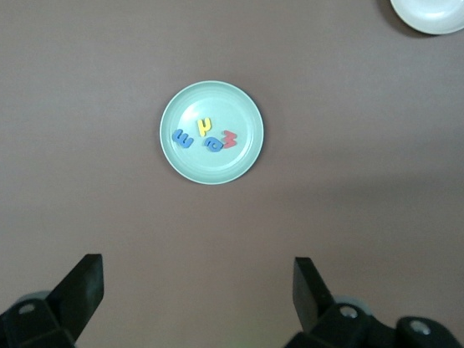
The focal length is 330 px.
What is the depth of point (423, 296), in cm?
68.2
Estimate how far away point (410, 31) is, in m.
0.626
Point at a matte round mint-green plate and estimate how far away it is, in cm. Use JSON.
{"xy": [211, 155], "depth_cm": 64.9}
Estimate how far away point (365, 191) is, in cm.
66.1
